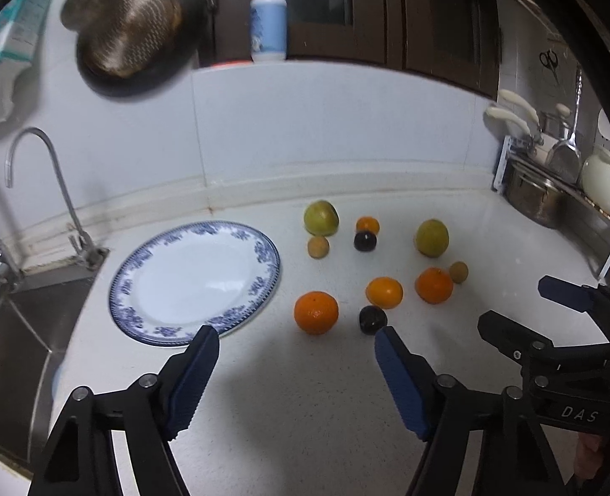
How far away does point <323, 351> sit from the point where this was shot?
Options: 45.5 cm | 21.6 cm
21.6 cm
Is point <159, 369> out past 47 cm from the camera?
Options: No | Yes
No
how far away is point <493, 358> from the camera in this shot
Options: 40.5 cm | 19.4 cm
19.4 cm
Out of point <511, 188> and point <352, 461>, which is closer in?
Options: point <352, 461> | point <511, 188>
point <352, 461>
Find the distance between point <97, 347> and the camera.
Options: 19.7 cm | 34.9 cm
19.7 cm
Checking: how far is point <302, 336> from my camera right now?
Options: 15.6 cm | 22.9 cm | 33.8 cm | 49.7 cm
22.9 cm
